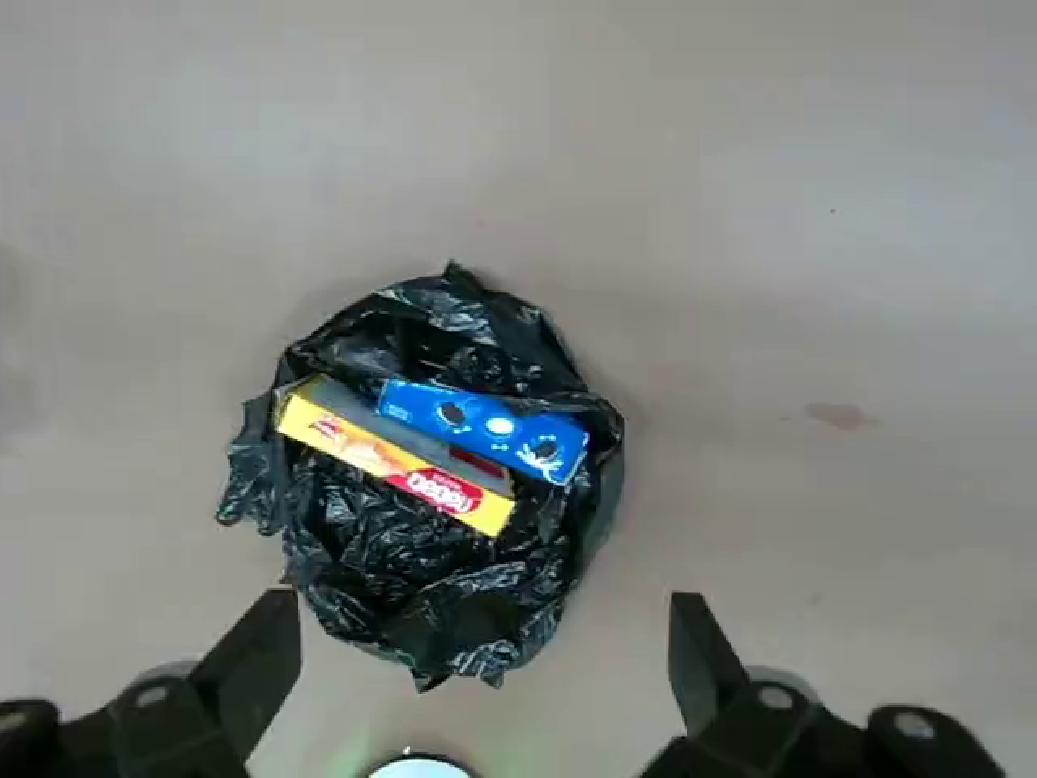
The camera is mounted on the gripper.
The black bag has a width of 32.4 cm.
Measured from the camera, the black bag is 61.8 cm away.
